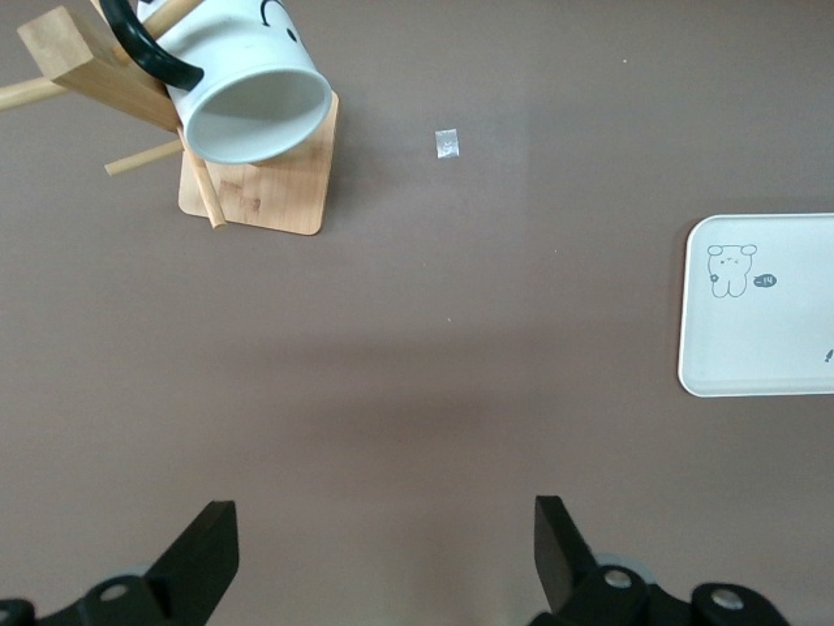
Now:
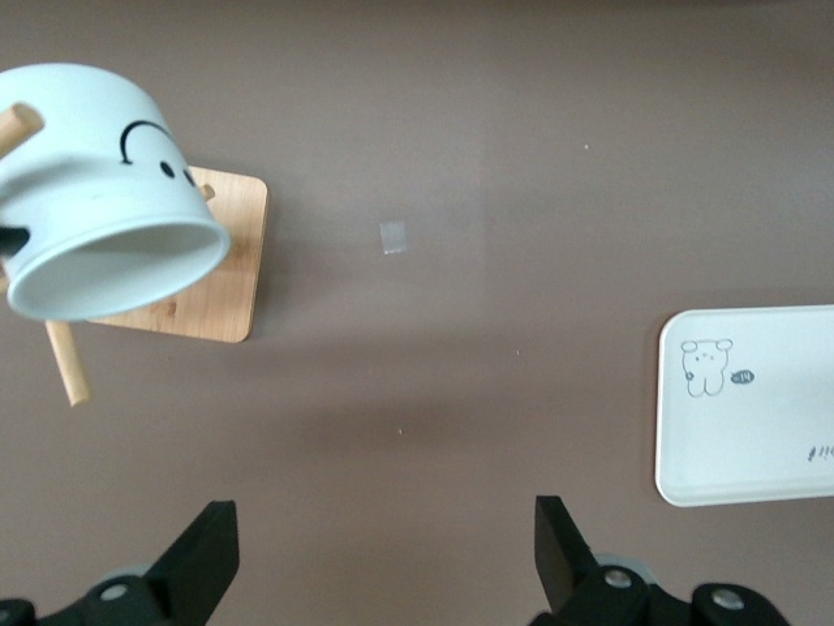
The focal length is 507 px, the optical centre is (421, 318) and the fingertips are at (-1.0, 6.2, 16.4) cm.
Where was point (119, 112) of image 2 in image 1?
out of view
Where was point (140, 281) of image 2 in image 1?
[256, 141]
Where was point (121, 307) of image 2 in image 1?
[243, 158]
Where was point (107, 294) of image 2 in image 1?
[236, 147]
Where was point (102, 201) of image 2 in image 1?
[251, 50]
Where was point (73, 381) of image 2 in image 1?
[214, 210]
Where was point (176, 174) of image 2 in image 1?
[297, 39]
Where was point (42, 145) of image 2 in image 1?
[209, 8]
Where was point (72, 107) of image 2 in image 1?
out of view
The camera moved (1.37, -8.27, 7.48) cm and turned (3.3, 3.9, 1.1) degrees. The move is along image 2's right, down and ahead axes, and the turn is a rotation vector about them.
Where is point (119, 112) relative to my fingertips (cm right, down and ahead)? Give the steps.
Match in image 1: out of view, so can't triangulate
Depth: about 22.1 cm
Right of the camera: about -13.3 cm
Down from the camera: about -9.1 cm
From the fingertips = (right, down, depth) - fingertips = (-13.3, -9.1, 22.1) - (-1.0, 6.2, 16.4) = (-12.3, -15.3, 5.7) cm
Between the fingers? no
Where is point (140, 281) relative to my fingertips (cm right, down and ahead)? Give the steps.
Match in image 1: (256, 141)
Lens distortion: small
Without the rotation = (256, 141) rotated by (-3.3, -3.9, -1.1) degrees = (217, 173)
Shift in y = 173 - 281 = -108 px
Pixels from centre = 173 - 318 = -145 px
Depth = (focal length * move down - pixels from centre * move ahead) / shift = (507 * (-8.27) - (-145) * 7.48) / (-108) = (-4192.89 - (-1084.6)) / (-108) = -3108.29 / (-108) = 28.8 cm
Right of the camera: about -16.1 cm
Down from the camera: about -2.2 cm
From the fingertips = (right, down, depth) - fingertips = (-16.1, -2.2, 28.8) - (-1.0, 6.2, 16.4) = (-15.1, -8.4, 12.4) cm
Between the fingers? no
